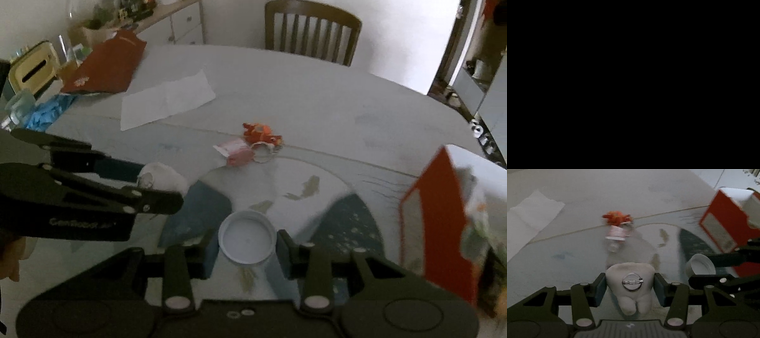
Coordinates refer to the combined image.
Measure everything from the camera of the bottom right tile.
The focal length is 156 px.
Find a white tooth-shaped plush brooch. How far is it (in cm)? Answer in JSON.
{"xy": [631, 284], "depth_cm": 14.2}
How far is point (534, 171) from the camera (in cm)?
37.1
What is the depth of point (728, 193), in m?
0.33
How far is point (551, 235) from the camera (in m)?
0.25
